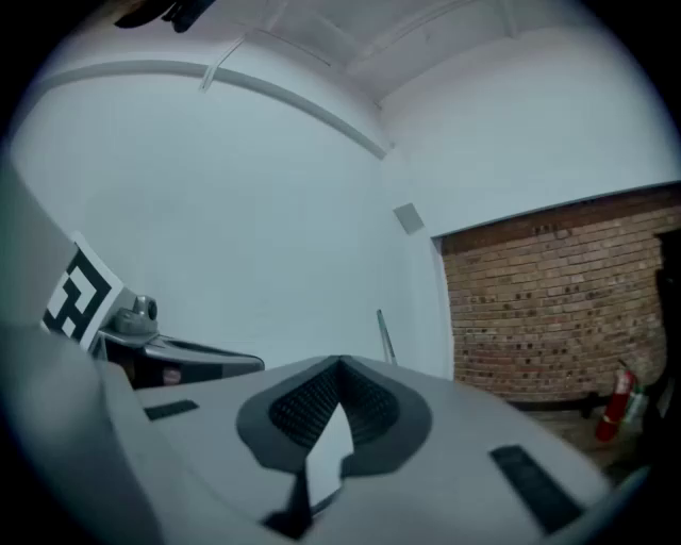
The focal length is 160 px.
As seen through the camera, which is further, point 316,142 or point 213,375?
point 316,142

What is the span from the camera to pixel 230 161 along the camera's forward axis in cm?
40.4

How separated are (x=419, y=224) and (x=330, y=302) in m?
0.856

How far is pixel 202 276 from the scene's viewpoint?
338mm

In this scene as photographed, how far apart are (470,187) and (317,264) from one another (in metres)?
1.076

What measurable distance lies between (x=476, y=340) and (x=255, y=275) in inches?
55.12

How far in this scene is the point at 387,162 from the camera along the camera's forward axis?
1084mm

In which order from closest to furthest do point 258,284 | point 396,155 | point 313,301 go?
1. point 258,284
2. point 313,301
3. point 396,155

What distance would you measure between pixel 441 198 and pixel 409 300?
740 mm

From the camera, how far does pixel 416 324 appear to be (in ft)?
3.426

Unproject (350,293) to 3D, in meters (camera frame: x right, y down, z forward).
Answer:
(0.038, 0.090, 0.669)

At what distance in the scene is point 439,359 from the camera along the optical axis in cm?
94.0

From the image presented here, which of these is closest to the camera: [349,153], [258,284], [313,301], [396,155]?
[258,284]

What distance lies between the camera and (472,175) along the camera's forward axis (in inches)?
30.41

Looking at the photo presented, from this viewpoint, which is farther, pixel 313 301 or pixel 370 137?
pixel 370 137

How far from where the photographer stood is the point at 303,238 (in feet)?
1.837

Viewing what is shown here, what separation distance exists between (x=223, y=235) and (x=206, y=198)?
0.414ft

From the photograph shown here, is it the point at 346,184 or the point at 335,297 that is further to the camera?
the point at 346,184

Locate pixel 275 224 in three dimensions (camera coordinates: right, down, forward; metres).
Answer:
(-0.218, -0.157, 0.494)

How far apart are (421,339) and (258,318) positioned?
3.589ft

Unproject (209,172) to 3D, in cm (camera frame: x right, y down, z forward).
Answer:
(-40.3, -30.1, 36.0)

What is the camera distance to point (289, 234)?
525 mm

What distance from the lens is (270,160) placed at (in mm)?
504
